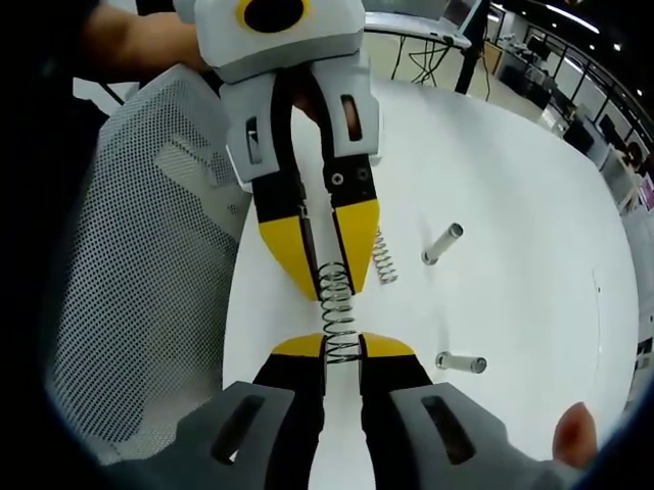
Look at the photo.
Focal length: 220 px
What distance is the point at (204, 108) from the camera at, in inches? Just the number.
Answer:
6.9
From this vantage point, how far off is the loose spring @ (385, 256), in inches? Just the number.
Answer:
7.6
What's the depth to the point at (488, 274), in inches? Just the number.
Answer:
7.3
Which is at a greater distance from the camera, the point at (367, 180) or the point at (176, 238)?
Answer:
point at (176, 238)
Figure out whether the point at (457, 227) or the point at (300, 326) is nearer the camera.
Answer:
point at (457, 227)
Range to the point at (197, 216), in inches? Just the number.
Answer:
8.1
